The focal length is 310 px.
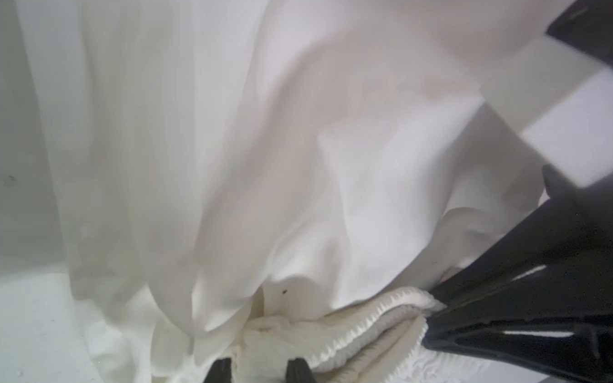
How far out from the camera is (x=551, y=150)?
9.0 cm

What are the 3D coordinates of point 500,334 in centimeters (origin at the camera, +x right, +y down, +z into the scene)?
(8.3, 6.0, 14.8)

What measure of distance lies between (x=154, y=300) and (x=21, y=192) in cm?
6.3

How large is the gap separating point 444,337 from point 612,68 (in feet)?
0.370

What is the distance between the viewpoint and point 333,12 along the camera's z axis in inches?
4.73

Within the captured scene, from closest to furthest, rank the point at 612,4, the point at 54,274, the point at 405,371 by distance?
1. the point at 612,4
2. the point at 54,274
3. the point at 405,371

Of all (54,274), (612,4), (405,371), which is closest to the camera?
(612,4)

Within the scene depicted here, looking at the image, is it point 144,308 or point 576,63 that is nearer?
point 576,63

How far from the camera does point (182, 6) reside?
3.81 inches

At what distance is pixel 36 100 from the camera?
0.303 ft

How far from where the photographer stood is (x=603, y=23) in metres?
0.086

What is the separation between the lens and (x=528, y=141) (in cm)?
9.3

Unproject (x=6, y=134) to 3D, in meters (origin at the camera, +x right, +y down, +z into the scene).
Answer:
(-0.102, -0.018, 0.091)

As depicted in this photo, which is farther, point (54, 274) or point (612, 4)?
point (54, 274)

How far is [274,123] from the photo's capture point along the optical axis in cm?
11.9

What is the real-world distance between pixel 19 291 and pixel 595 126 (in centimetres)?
18.7

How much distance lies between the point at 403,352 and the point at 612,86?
0.110 metres

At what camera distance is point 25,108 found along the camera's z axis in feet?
0.300

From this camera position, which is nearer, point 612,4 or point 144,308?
point 612,4

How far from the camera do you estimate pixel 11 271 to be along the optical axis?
100 millimetres

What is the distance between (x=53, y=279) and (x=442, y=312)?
0.168 m

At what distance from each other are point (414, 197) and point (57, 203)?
0.143 meters

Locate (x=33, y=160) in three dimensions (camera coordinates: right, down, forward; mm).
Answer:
(-97, -10, 96)
